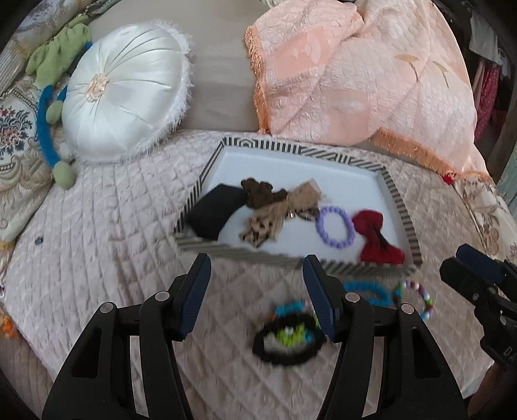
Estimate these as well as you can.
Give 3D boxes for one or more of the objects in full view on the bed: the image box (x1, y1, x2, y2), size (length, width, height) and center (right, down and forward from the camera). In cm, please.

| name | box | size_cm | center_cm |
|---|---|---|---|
| black hair tie | [252, 313, 326, 366] | [7.0, 5.3, 1.9] | [3.1, 12.8, 16.3] |

